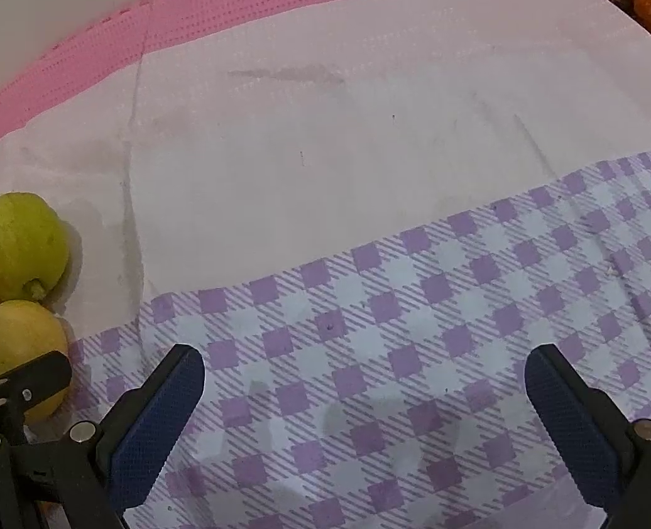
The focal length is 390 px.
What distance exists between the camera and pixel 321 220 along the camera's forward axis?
0.641ft

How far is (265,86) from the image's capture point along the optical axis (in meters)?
0.244

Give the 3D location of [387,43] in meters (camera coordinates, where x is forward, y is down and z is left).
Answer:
(0.251, -0.163, -0.043)

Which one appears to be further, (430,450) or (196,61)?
(196,61)

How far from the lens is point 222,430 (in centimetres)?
15.1

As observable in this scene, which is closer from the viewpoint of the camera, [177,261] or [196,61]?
[177,261]

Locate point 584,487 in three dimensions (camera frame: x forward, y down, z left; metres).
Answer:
(0.062, 0.052, -0.056)

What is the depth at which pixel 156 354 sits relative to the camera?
16.1cm

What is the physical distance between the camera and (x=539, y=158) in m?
0.195

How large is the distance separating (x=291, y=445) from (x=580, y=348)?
0.454ft

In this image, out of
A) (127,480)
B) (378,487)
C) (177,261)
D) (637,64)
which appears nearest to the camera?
(127,480)

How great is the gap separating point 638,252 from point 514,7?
0.249 metres

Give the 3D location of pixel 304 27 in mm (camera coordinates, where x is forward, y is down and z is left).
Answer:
(272, -191, 21)

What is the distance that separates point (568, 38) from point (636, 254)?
0.207 metres

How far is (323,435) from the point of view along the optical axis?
0.153 m

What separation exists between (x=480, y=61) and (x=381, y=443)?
0.252 metres

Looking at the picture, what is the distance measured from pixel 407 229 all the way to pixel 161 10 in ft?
1.183

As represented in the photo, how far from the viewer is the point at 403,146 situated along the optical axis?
0.685ft

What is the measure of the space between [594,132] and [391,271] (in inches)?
6.76

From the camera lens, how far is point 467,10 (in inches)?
10.38

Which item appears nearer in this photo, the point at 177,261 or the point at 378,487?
the point at 378,487

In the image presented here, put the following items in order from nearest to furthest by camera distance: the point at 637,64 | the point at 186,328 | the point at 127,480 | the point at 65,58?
the point at 127,480 → the point at 186,328 → the point at 637,64 → the point at 65,58

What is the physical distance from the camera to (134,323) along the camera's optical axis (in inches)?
7.27
